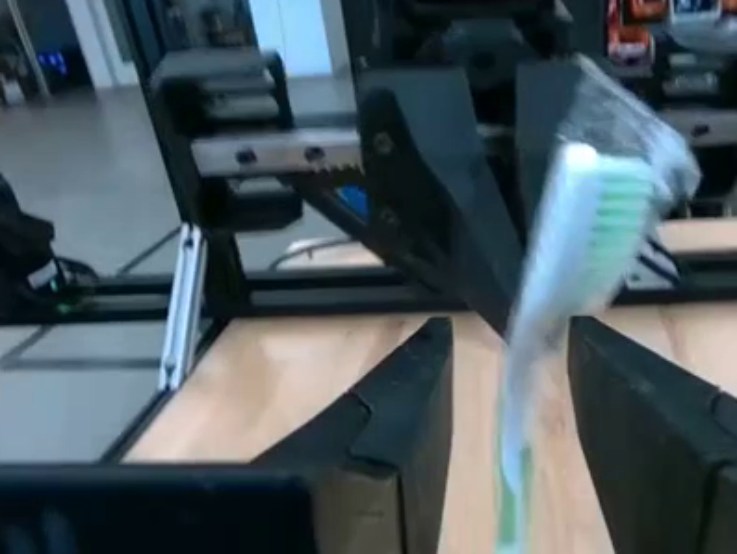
Laterally, the toothbrush lies away from the gripper tips by 0.5 inches to the right.
As shown by the wrist cam, the gripper reaches the toothbrush in aim by moving up.
Looking through the camera, the toothbrush is about 3.6 inches away.
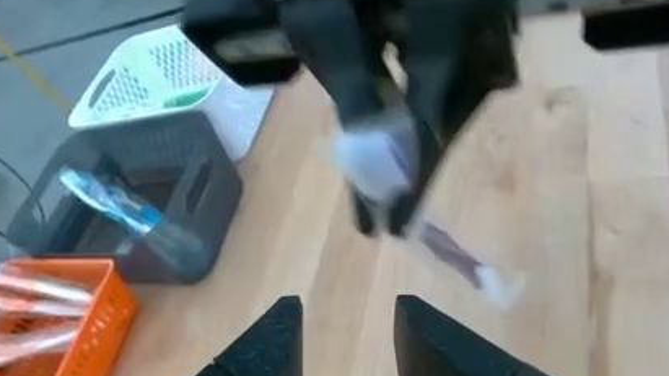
Laterally, the orange bin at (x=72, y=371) lies away from the gripper tips by 7.1 inches to the left.
As shown by the wrist cam, the gripper reaches the orange bin in aim by moving down.
Looking through the camera, the orange bin is about 15.7 inches away.
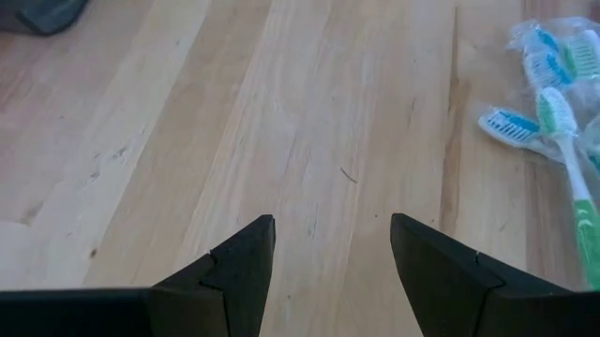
Laterally, the green-bristled toothbrush at (x=555, y=111) lies away from the gripper tips by 5.0 inches to the right.
As shown by the wrist cam, the gripper reaches the green-bristled toothbrush at (x=555, y=111) in aim by moving up.
Looking through the camera, the green-bristled toothbrush at (x=555, y=111) is about 6.4 inches away.
